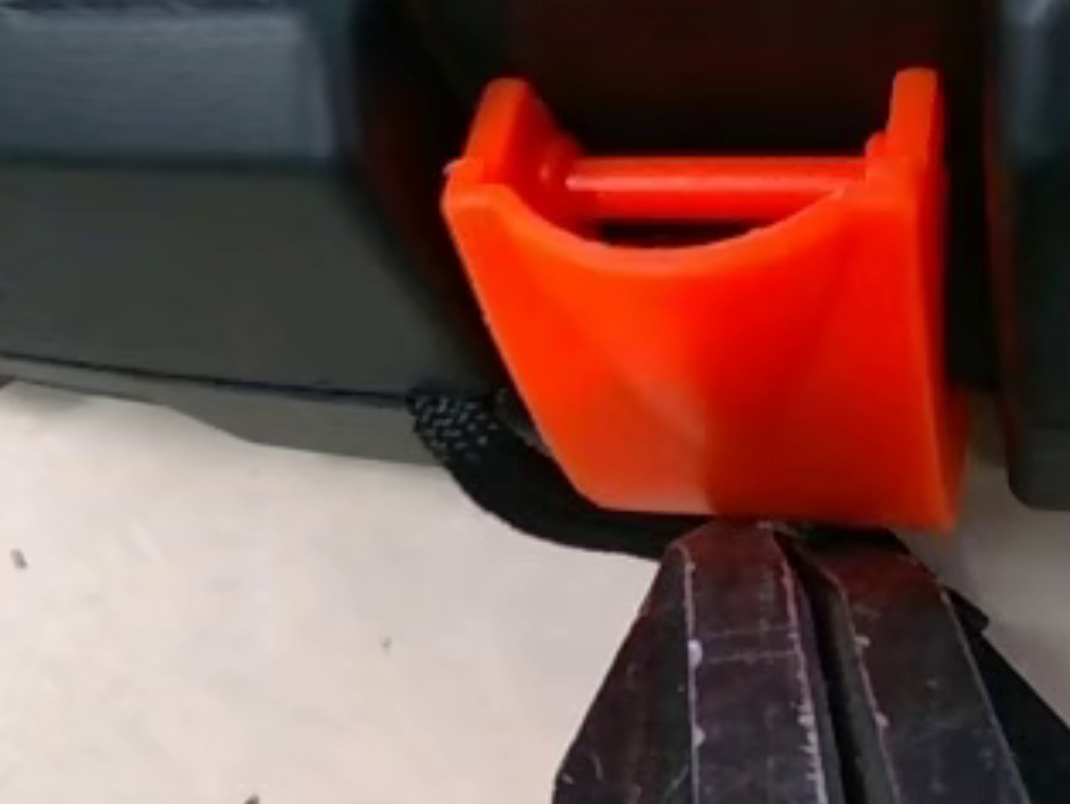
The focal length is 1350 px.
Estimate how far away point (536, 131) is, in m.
0.07
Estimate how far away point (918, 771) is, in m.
0.07
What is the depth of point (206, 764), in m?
0.12
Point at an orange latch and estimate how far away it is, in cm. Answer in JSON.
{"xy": [754, 369], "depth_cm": 7.3}
